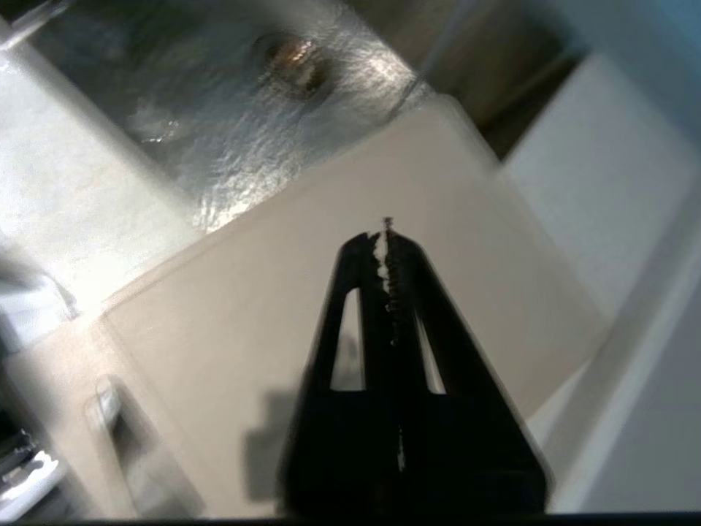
Q1. Would the cutting board at [261, 306] be farther from the viewpoint than pixel [304, 73]?
A1. No.

Q2. Where along the depth axis is pixel [650, 184], counting from the camera, in centimeters? Number only.
A2. 43.3

Q3. What's the distance to pixel [109, 254] from the camera position, in centimeters? Number only.
A3. 30.3

Q4. Between the cutting board at [261, 306] and pixel [109, 254], how far is it, in centimeters? Number only.
A4. 10.5

